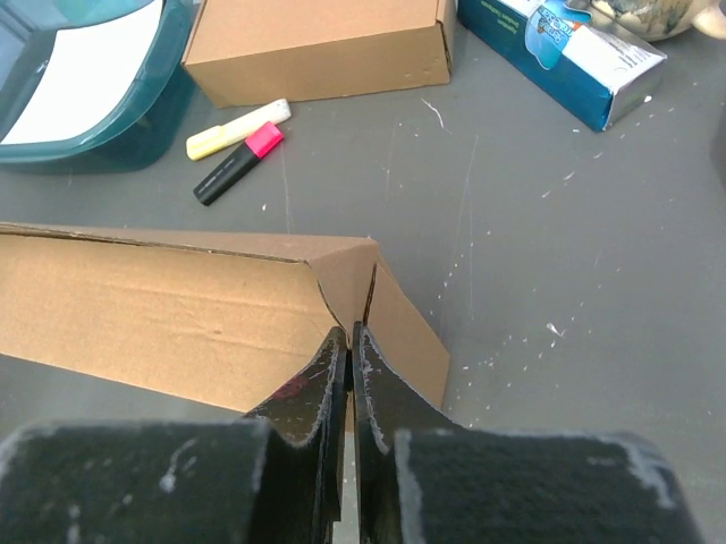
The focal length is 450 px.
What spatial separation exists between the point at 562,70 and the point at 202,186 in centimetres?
33.6

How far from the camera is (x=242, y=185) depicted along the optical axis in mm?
442

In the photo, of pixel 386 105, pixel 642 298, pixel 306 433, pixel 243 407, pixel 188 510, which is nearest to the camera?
pixel 188 510

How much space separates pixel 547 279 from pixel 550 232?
0.121ft

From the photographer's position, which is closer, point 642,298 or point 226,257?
point 226,257

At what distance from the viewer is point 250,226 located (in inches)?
16.57

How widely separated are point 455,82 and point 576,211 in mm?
168

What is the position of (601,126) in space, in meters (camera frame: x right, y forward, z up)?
(0.184, 0.339, 0.115)

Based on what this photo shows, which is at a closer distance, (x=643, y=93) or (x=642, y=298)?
(x=642, y=298)

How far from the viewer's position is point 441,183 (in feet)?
1.225

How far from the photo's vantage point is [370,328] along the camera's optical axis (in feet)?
0.536

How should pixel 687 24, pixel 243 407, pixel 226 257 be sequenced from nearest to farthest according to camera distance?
pixel 243 407 → pixel 226 257 → pixel 687 24

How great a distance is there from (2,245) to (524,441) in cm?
28.4

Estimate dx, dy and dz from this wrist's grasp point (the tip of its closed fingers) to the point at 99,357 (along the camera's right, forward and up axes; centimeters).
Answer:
(-10.8, 3.8, -1.5)

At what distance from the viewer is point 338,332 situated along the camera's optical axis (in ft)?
0.450

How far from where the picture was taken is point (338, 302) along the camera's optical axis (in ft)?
0.462

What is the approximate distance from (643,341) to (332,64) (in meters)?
0.340

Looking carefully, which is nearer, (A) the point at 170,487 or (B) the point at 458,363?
(A) the point at 170,487

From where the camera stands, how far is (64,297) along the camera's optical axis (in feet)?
0.672

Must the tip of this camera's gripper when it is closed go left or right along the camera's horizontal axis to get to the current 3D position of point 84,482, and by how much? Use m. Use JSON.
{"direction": "left", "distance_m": 0.016}

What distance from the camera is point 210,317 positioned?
0.573ft

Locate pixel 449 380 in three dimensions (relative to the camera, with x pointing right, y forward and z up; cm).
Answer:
(6.2, 31.5, -7.4)

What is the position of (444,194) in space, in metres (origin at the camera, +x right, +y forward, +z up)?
(0.067, 0.369, 0.068)

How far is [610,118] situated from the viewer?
334mm

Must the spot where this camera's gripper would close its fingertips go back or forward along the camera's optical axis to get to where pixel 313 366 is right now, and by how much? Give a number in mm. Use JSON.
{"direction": "back", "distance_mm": 42}

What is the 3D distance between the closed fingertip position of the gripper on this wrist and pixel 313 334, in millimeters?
16

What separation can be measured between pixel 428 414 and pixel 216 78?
18.17 inches
